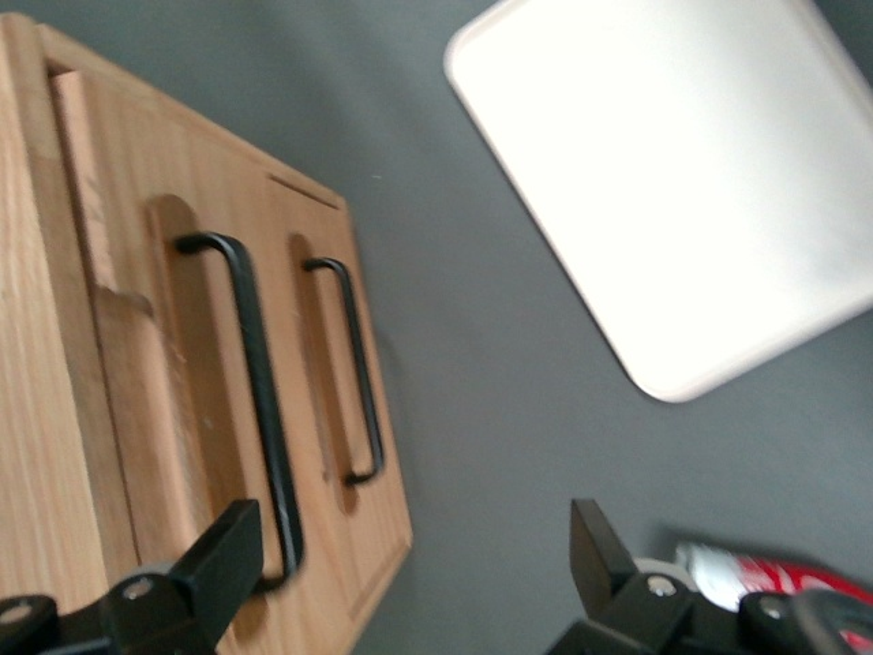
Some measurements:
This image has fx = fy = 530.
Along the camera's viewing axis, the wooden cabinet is 20 centimeters out.
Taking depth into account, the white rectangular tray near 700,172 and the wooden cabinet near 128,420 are 46 centimeters apart.
